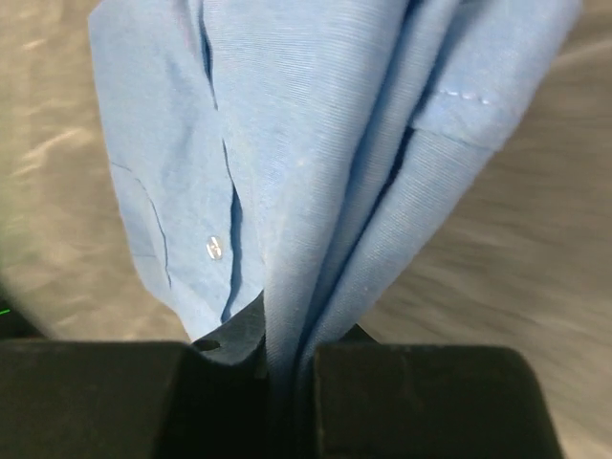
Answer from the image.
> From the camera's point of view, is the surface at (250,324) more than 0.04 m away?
yes
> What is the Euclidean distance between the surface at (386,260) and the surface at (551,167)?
10.3 cm
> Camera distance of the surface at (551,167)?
14.5 cm
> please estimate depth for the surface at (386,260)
8.4 cm
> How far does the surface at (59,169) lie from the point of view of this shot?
34.3 cm
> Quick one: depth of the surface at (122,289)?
36.1 cm
